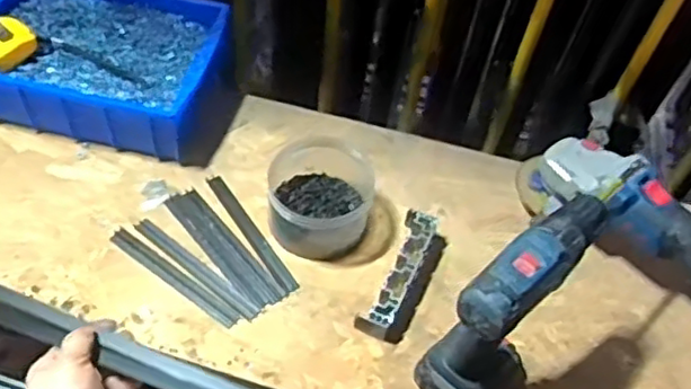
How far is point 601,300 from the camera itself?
0.797 metres

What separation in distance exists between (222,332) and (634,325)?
432 millimetres

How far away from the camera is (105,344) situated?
23.23 inches

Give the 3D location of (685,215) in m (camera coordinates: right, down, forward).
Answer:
(0.331, 0.026, 0.737)

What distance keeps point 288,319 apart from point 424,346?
146 millimetres

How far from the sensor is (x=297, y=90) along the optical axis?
1398 mm

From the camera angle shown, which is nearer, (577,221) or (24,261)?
(577,221)

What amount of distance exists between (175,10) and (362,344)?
1.645ft

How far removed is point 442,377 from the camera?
66.5cm

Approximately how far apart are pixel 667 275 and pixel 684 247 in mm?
87

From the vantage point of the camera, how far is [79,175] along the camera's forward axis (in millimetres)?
832

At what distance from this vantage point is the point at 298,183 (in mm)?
832

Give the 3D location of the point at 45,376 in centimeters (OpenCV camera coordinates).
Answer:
(-23.7, 14.3, 52.1)

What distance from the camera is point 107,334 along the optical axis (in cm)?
60.3

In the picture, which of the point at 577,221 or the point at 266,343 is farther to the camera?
the point at 266,343

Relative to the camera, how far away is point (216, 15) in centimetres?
90.0

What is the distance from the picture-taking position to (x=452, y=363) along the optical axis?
65.4cm

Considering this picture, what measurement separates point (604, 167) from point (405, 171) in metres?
0.217

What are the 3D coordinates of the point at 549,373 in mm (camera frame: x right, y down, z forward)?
(208, 188, 738)

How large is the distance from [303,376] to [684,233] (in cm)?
40.3
